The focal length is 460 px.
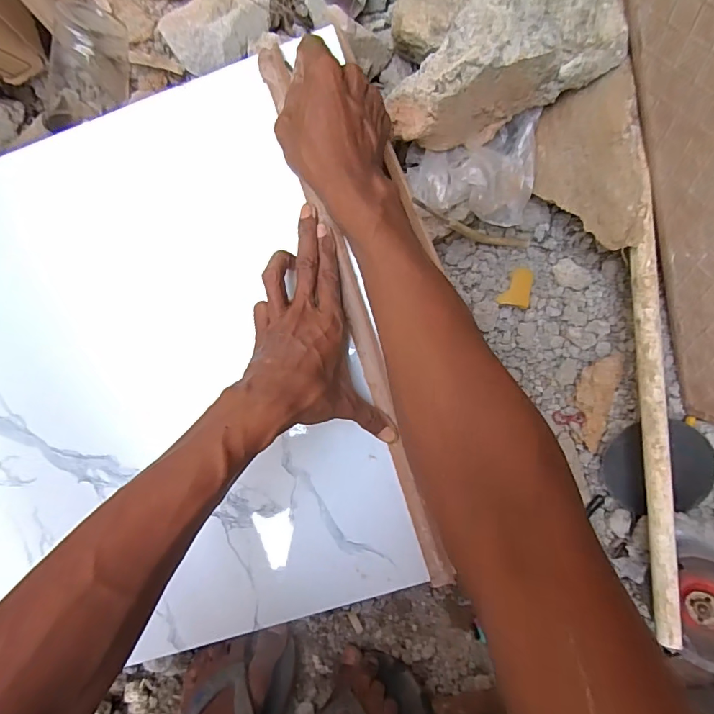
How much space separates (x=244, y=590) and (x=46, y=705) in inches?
10.09

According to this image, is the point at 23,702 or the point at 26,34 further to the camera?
the point at 26,34

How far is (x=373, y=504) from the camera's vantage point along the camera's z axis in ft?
1.425

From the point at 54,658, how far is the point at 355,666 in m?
0.375

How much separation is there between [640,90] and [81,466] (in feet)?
1.976

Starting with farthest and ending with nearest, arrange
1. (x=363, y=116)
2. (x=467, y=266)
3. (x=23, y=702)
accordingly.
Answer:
(x=467, y=266) → (x=363, y=116) → (x=23, y=702)

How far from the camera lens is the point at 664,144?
14.94 inches

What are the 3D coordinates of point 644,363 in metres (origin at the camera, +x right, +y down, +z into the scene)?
(0.255, 0.006, 0.409)

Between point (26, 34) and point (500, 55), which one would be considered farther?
point (26, 34)

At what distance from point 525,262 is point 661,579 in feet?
1.086

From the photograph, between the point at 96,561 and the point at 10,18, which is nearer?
the point at 96,561

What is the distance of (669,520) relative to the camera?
40.1 cm

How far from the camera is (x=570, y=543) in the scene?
0.708 feet

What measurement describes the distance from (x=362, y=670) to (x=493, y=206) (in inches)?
19.46

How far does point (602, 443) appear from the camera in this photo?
1.562 feet

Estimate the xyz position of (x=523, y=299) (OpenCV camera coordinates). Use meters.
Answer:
(0.178, -0.061, 0.495)

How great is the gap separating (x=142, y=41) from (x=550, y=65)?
0.428 m

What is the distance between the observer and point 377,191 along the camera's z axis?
12.71 inches

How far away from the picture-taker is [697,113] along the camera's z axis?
0.346 metres

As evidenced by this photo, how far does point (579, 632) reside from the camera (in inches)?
7.28

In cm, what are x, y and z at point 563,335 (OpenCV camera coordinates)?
(22.0, -2.2, 49.2)

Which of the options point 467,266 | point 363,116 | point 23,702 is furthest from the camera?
point 467,266

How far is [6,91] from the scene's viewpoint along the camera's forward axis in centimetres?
53.1
